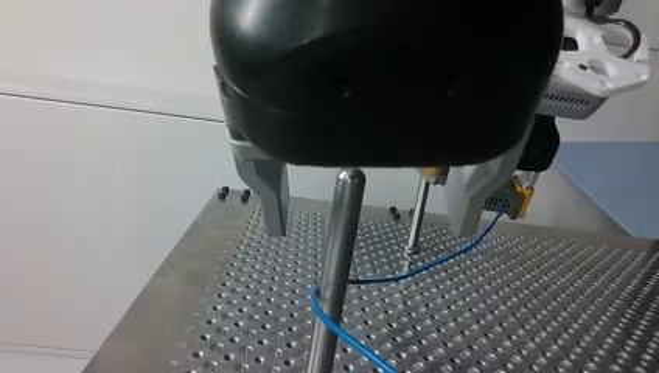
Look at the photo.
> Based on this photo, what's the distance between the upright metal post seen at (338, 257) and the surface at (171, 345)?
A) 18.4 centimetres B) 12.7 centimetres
A)
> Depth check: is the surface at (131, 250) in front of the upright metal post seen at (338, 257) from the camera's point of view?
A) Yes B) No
B)
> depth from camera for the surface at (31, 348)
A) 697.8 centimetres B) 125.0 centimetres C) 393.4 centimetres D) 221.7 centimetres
B)
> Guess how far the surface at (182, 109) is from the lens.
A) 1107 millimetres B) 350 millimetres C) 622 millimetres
A)
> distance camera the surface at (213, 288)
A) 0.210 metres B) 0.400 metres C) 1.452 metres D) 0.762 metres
B)
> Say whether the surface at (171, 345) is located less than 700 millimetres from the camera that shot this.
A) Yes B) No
A)
